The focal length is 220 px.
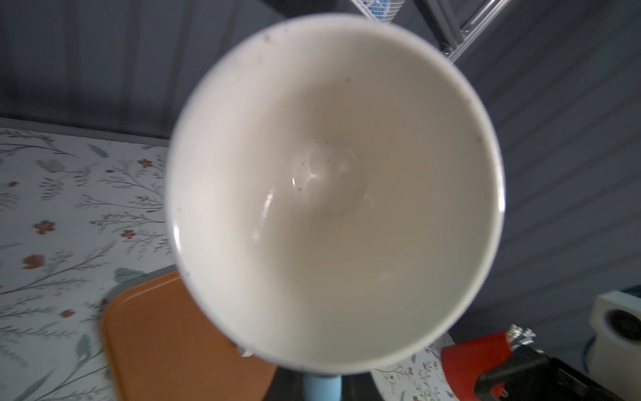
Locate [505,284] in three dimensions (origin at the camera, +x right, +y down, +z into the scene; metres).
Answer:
(0.473, 0.199, 0.574)

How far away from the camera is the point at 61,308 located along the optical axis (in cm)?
23.3

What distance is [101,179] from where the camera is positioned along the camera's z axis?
322mm

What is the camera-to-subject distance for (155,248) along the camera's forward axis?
315 mm

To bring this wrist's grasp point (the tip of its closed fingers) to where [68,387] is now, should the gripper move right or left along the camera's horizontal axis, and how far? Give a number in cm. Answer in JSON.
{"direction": "left", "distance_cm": 23.4}

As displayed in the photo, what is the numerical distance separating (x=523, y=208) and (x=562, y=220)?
0.069 meters

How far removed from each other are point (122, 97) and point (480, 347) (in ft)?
2.661

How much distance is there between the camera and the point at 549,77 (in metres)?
0.493

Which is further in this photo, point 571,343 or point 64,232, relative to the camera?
point 571,343

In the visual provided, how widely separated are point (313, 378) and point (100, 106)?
19.34 inches

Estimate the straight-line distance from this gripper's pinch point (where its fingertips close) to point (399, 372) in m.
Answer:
0.470

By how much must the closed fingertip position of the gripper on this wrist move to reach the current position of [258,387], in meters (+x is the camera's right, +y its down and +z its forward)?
(-0.080, 0.176, 0.199)

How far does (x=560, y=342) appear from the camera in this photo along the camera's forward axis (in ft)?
1.688

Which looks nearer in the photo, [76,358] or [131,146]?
[76,358]

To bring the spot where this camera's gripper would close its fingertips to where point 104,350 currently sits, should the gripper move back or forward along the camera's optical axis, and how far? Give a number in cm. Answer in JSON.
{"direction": "forward", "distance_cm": 13.8}

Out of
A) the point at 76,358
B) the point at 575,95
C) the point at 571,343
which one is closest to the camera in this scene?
the point at 76,358

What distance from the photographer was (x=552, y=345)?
52.4cm

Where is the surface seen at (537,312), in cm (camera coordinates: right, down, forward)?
(51.9, 25.1, 53.8)

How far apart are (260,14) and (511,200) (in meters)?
0.661

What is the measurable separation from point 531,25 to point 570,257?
490 mm

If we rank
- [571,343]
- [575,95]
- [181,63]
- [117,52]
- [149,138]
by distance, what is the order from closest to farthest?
[117,52] < [181,63] < [149,138] < [575,95] < [571,343]

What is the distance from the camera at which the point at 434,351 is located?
54.0 centimetres

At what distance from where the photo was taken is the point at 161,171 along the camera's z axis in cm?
38.3

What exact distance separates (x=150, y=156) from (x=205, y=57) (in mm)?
182

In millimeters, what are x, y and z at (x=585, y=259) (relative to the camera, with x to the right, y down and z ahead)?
(566, 118, 480)

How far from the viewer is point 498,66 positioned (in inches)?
21.76

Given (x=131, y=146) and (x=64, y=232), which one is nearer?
(x=64, y=232)
